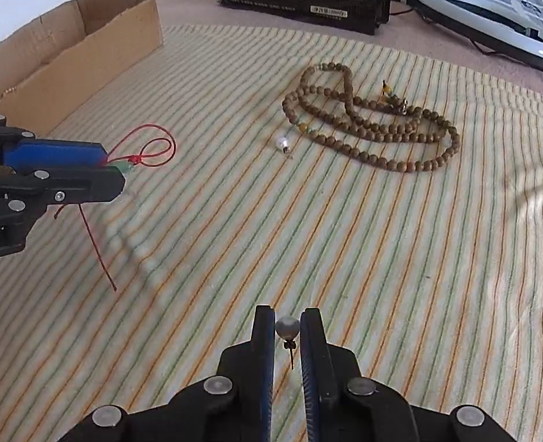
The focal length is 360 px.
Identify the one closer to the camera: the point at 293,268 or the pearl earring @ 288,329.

the pearl earring @ 288,329

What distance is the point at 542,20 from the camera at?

about 56.4 cm

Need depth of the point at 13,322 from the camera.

about 16.5 cm

